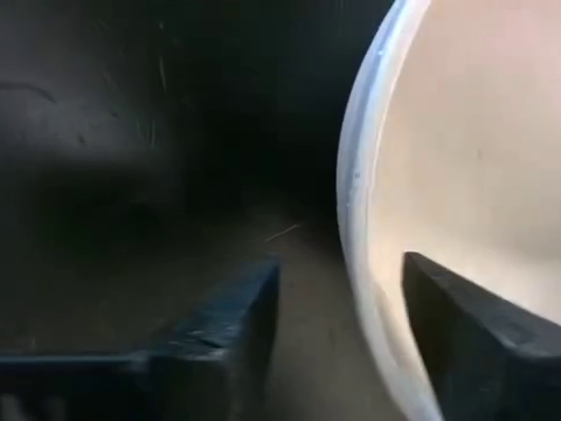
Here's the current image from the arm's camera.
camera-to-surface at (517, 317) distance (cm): 6.4
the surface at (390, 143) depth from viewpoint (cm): 13.6
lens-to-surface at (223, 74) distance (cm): 12.6
